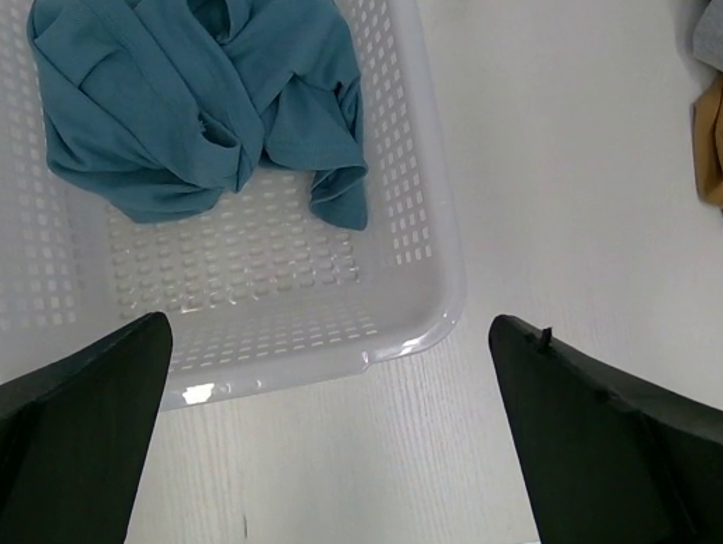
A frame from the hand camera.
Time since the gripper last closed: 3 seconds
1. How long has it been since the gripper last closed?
3 seconds
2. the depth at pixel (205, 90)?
I'd estimate 34.3 centimetres.
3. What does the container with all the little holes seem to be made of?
Plastic
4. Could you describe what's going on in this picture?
A pale plastic basket holding a crumpled teal cloth sits on a light, wood-grained surface. Two dark gripper fingers reach in from the lower corners, and bits of grey and tan material show at the right edge.
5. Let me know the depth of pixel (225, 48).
Pixel (225, 48) sits about 33.8 centimetres away.
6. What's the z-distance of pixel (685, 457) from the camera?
Roughly 7.0 centimetres from the viewpoint.
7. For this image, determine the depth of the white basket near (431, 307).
Somewhere near 30.2 centimetres.
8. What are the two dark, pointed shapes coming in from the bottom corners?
The gripper's fingers
